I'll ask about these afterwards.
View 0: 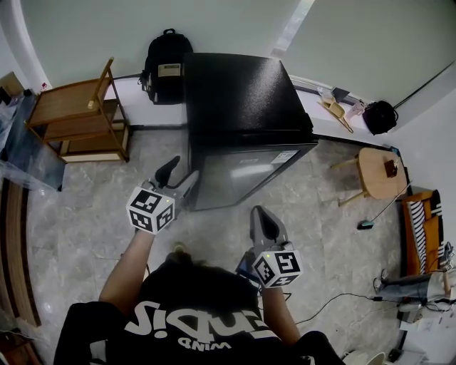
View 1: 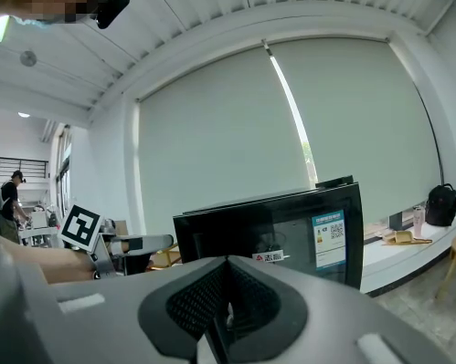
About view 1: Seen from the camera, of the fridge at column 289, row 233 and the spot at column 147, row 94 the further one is the spot at column 147, row 94.
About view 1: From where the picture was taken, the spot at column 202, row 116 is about 1194 mm away.
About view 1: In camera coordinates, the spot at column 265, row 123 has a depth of 1039 mm.
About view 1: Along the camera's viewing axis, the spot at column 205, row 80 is 1215 mm out.
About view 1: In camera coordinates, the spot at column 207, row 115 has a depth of 1182 mm.
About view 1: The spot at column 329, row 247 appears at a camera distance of 201 mm.
